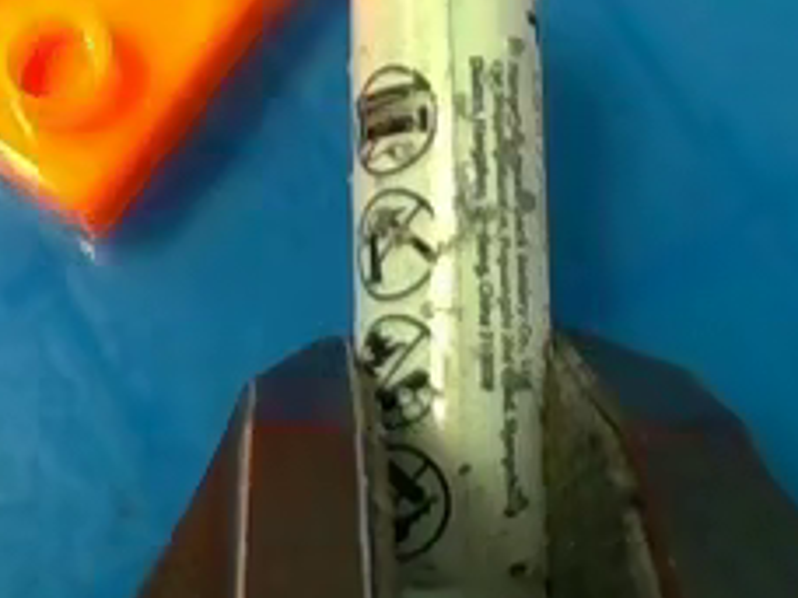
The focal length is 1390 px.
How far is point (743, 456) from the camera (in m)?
0.076
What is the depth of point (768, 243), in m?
0.116
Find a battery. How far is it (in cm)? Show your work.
Pixel: (442, 271)
Endpoints: (355, 288), (547, 288)
Apparent span = 547 − 355 = 192 px
Real span ≈ 1.3 cm
Depth = focal length × real span / apparent span = 1390 × 1.3 / 192 = 9.4 cm
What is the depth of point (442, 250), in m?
0.096
